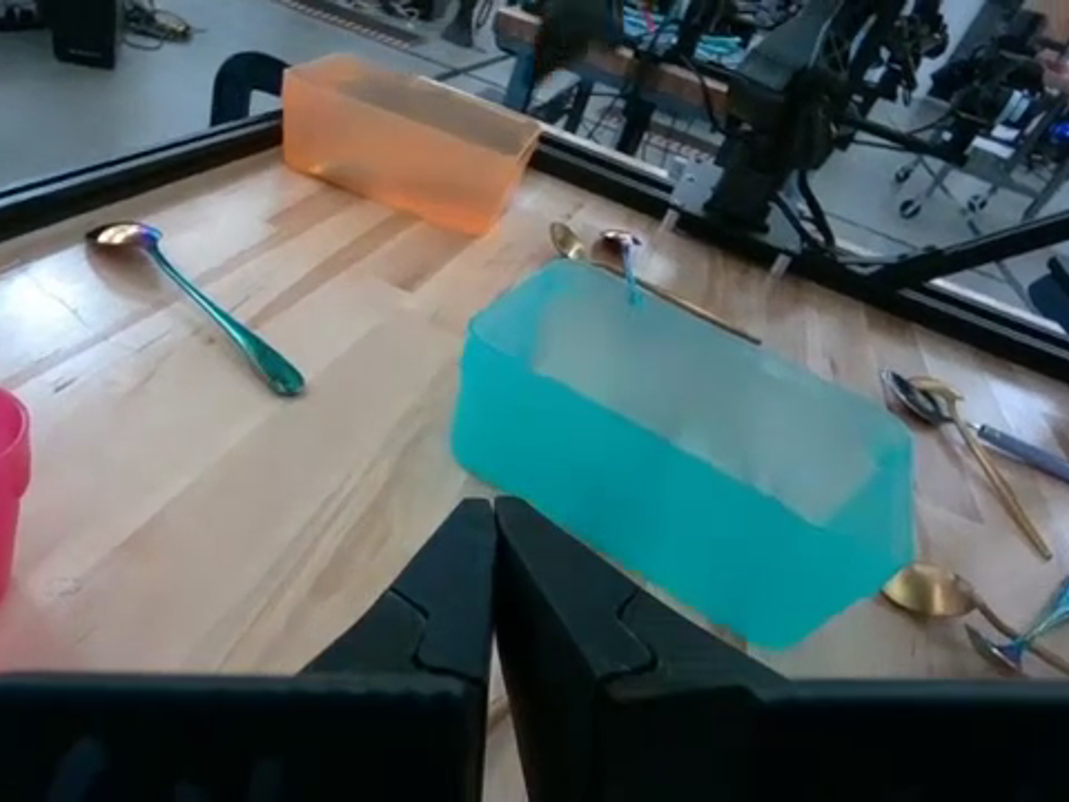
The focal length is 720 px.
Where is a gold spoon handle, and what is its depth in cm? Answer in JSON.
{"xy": [989, 468], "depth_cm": 45.7}
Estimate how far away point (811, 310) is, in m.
0.605
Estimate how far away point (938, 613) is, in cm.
32.8
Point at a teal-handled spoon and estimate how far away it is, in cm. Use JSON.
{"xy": [119, 235], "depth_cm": 39.0}
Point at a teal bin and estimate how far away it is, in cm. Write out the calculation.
Pixel: (751, 504)
Edge pixels: (466, 346), (899, 567)
Apparent size = sqrt((899 - 466)^2 + (567 - 346)^2) = 486 px
Actual size: about 17.3 cm
Depth = focal length * actual size / apparent size = 720 * 17.3 / 486 = 25.6 cm
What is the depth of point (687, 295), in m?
0.561
